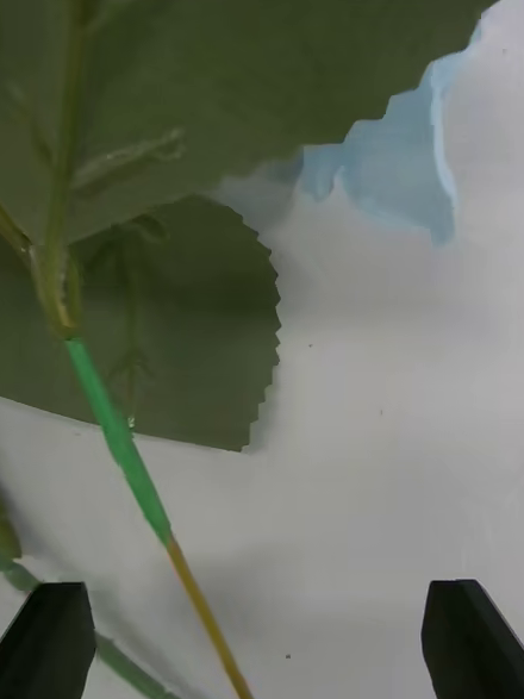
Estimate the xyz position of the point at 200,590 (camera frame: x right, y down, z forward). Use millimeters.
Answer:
(-20, 79, 150)

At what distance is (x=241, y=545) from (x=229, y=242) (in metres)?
0.09

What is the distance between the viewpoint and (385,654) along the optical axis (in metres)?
0.15

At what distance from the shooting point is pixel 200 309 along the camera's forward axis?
0.13 m

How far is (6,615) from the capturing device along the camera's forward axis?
14.9 cm

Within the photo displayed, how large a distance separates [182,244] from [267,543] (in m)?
0.10

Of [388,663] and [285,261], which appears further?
[388,663]

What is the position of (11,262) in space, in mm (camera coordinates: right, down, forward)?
(-70, -24, 129)

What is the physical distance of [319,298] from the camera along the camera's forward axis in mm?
134

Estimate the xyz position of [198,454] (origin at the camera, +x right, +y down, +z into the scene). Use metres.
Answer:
(-0.019, 0.032, 0.141)

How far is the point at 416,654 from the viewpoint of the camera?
0.16 meters

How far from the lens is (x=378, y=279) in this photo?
0.438 feet

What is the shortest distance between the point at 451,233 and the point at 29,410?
133 mm

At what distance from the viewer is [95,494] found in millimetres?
143

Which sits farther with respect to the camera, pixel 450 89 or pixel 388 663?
pixel 388 663

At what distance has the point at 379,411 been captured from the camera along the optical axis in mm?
140

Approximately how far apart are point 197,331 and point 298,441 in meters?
0.04

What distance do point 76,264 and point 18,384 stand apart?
0.04 m

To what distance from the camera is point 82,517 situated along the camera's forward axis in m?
0.14

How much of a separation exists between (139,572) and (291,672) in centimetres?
6.3
